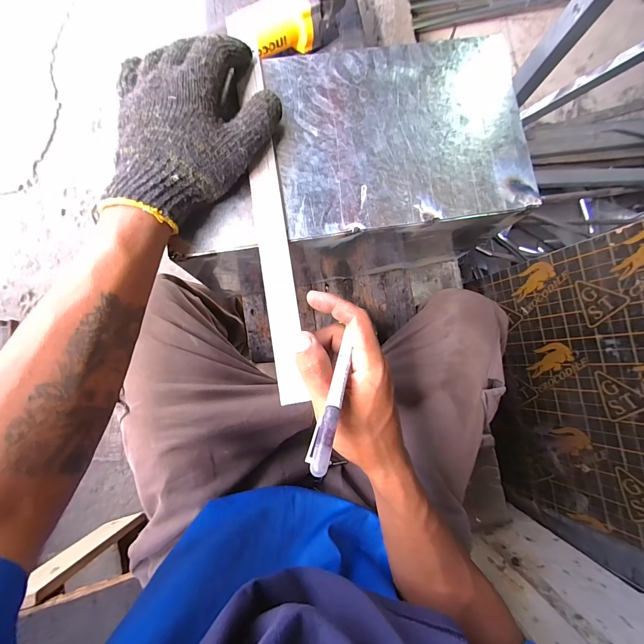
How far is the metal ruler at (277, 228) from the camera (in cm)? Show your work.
Edges: (253, 56), (302, 402)
Real size ≈ 30.7 cm
Apparent size = sqrt((302 - 253)^2 + (402 - 56)^2) = 349 px
Focal length ≈ 320 px
Distance from the camera = focal length * real size / apparent size = 320 * 30.7 / 349 = 28.1 cm
